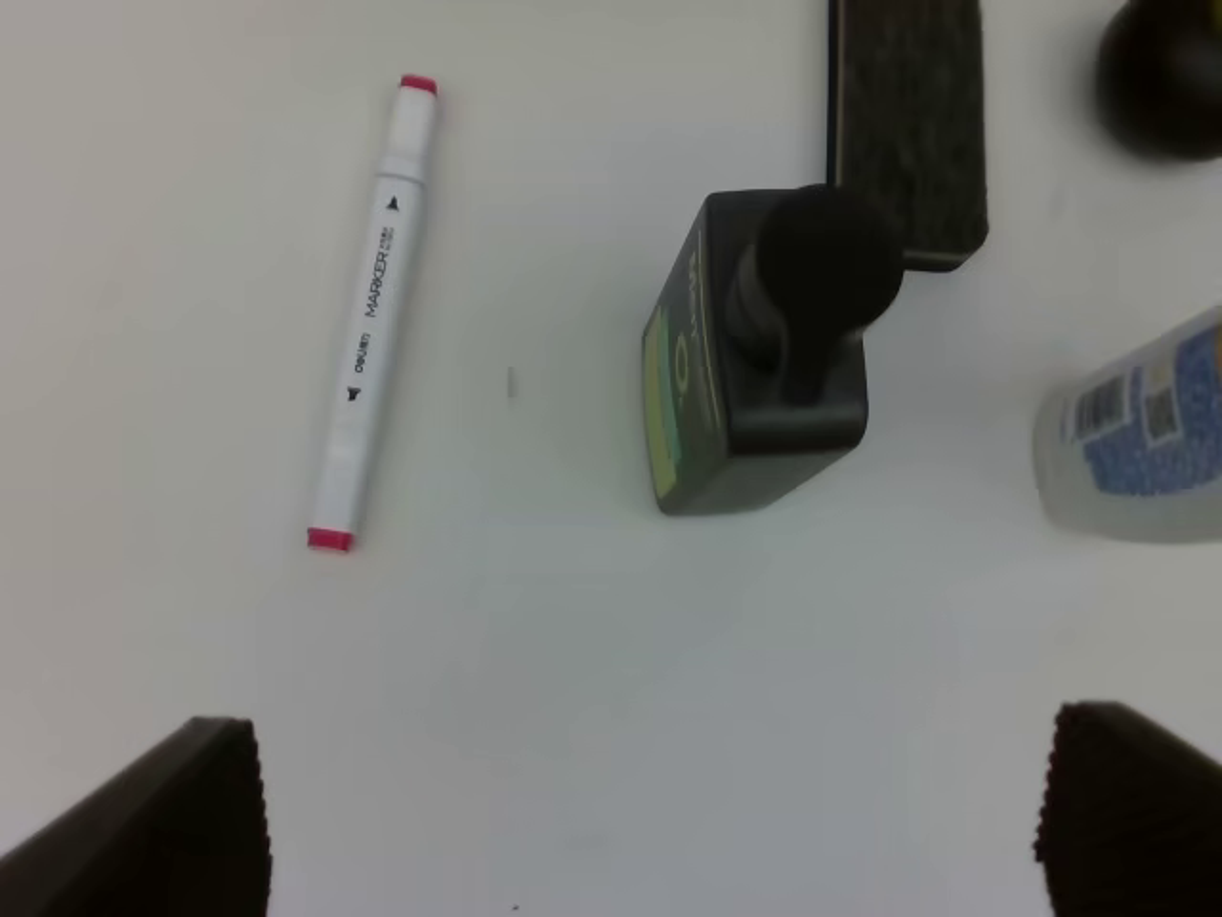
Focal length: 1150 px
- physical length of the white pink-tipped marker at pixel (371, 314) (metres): 0.15
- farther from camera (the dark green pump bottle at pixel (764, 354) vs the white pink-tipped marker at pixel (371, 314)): white pink-tipped marker
